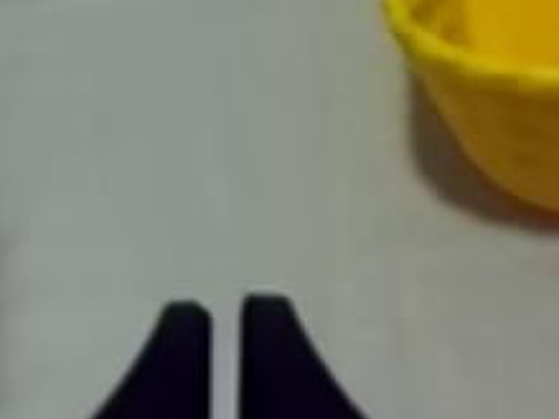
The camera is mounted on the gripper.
**Question:** Compared with point (527,118), is point (130,143) closer to the camera?
**Answer:** no

**Question:** Depth-wise, point (362,156) or point (128,8): which comes first? Use a full sentence.
**Answer:** Between point (362,156) and point (128,8), the lens is nearest to point (362,156).

**Question:** How far does point (445,57) lie from the point of view of this shot? Use a full sentence.
**Answer:** In camera coordinates, point (445,57) has a depth of 0.292 m.

**Question:** Guess how far point (133,265) is from the lens. Use a full sentence.
**Answer:** Looking through the camera, point (133,265) is about 0.402 m away.

**Question:** If I'm looking through this camera, how far away is point (529,239)? Use a full sentence.
**Answer:** Measured from the camera, point (529,239) is 0.371 m away.

